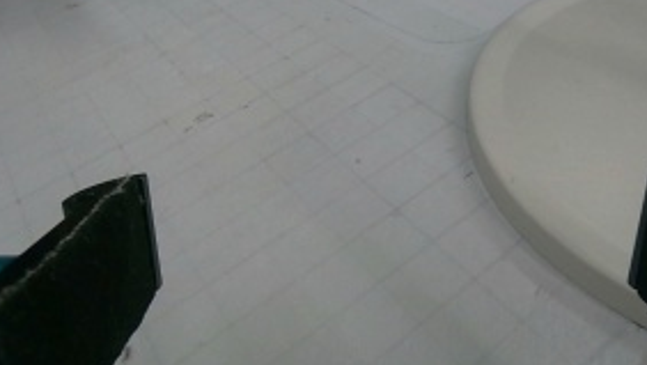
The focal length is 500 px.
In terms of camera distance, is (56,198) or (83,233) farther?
(56,198)

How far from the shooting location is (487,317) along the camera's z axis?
0.151m

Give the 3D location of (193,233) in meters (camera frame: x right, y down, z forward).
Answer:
(-0.050, 0.019, 0.193)

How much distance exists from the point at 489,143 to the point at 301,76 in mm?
105

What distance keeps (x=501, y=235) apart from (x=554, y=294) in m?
0.026

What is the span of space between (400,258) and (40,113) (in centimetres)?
21.0

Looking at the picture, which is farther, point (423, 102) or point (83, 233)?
point (423, 102)

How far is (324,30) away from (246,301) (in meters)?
0.165

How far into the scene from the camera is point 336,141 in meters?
0.214

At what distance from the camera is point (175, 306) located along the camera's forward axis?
0.172 metres

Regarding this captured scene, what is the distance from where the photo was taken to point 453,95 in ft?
0.726

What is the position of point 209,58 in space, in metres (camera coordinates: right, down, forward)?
(-0.062, -0.068, 0.274)

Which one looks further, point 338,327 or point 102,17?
point 102,17

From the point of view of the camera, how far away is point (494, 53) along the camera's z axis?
0.219 meters

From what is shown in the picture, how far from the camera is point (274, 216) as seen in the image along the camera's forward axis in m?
0.192

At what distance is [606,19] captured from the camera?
8.78 inches

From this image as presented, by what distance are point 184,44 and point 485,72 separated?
172 mm

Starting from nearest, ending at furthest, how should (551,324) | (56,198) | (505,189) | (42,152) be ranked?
(551,324) < (505,189) < (56,198) < (42,152)

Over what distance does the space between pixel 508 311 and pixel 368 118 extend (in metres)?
0.103

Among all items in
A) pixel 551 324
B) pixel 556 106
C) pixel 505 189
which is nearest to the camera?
pixel 551 324

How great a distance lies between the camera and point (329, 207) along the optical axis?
19.0 centimetres

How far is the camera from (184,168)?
217 mm

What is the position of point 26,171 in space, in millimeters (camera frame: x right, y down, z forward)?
(-138, -5, 235)
